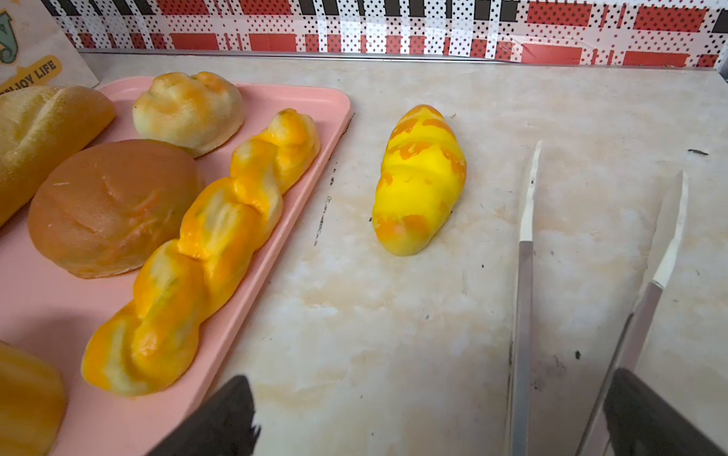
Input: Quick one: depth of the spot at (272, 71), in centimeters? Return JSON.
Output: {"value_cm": 40.9}
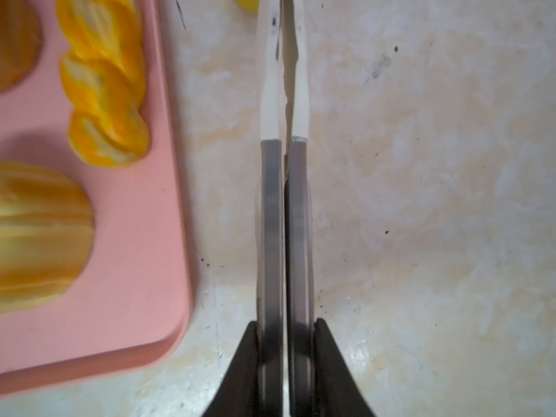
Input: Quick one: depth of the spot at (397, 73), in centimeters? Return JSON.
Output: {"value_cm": 17.7}
